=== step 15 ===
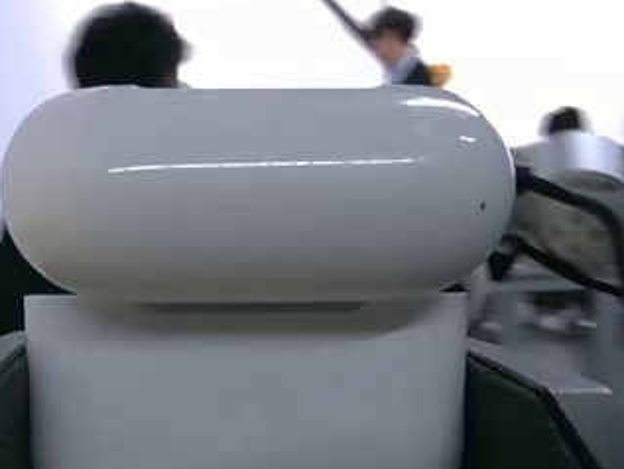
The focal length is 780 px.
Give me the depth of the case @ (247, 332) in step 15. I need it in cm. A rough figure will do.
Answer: 9 centimeters, roughly.
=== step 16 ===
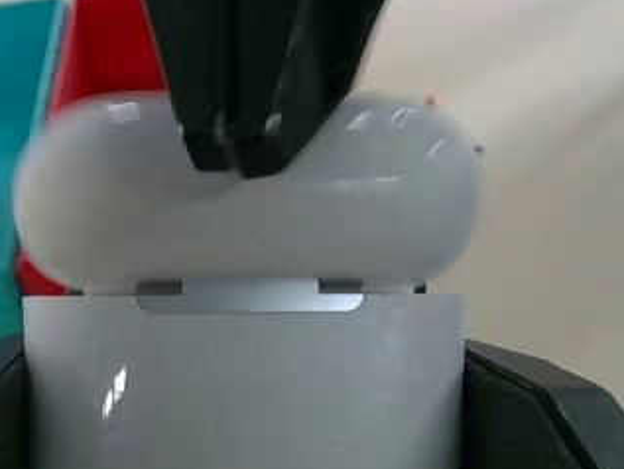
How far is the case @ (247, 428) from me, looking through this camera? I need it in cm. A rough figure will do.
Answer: The camera is 8 centimeters from the case @ (247, 428).
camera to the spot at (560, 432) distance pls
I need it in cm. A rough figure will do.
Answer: 7 centimeters.
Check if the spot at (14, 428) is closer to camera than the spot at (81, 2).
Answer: yes
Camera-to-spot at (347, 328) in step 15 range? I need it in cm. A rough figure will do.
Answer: That's 9 centimeters.
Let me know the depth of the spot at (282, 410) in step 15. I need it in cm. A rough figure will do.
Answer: Looks like 8 centimeters.
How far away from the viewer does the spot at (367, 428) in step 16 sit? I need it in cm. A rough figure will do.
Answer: Around 8 centimeters.
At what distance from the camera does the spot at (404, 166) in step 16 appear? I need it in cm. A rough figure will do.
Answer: Looks like 9 centimeters.
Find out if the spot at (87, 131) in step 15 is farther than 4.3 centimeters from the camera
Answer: yes
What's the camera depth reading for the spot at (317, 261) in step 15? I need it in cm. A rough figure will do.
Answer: I'd estimate 8 centimeters.
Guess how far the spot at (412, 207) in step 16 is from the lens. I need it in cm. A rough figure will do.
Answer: I'd estimate 9 centimeters.
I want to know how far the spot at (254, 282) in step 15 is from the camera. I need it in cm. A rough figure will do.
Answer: About 8 centimeters from the camera.
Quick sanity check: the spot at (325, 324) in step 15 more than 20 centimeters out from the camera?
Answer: no
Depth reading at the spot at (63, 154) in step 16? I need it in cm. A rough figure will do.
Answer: I'd estimate 8 centimeters.
